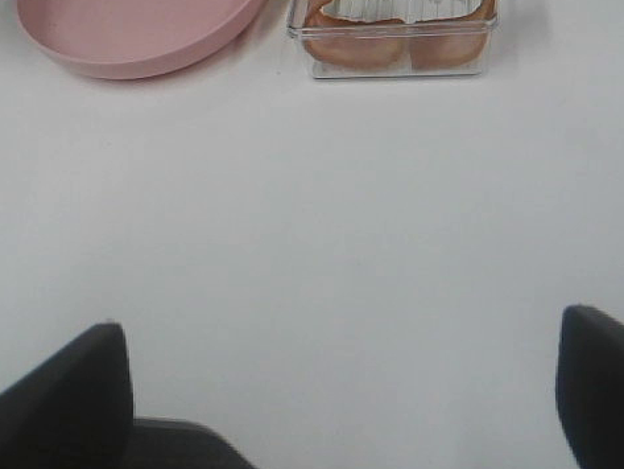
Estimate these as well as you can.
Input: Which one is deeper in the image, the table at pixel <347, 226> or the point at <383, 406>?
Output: table at pixel <347, 226>
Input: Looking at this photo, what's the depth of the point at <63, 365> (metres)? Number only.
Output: 0.102
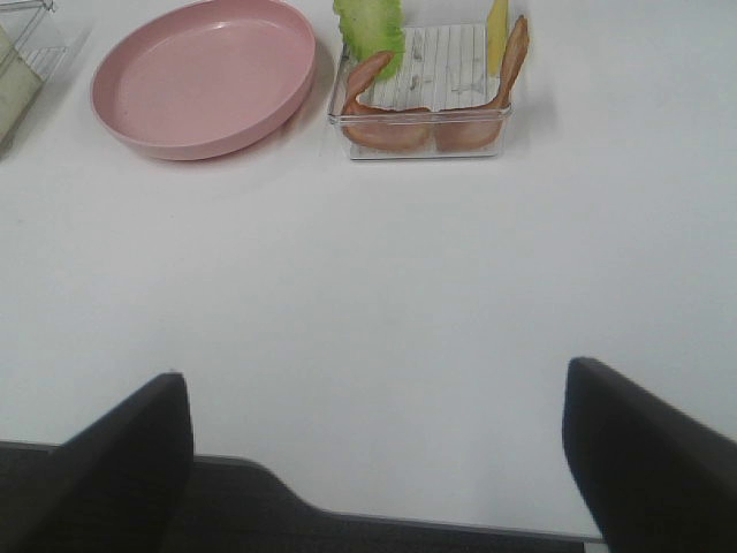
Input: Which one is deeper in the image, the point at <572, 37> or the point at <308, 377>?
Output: point at <572, 37>
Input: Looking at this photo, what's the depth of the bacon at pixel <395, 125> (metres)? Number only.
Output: 0.415
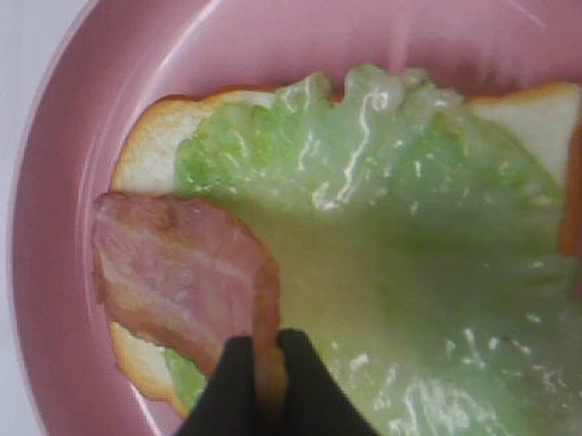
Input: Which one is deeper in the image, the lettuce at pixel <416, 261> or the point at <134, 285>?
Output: point at <134, 285>
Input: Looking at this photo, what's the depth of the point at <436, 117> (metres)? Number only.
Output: 0.147
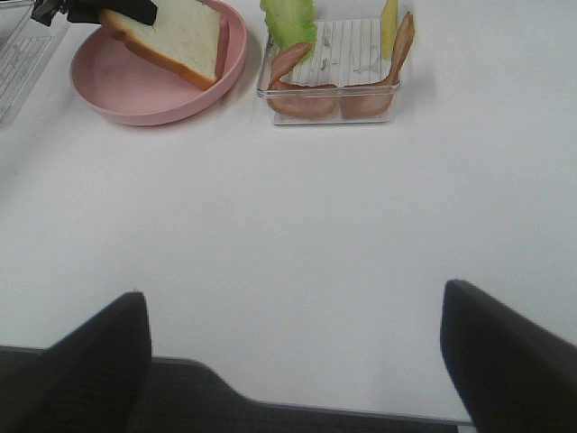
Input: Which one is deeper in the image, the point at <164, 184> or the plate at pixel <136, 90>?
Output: plate at pixel <136, 90>
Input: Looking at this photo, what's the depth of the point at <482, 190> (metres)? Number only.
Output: 0.374
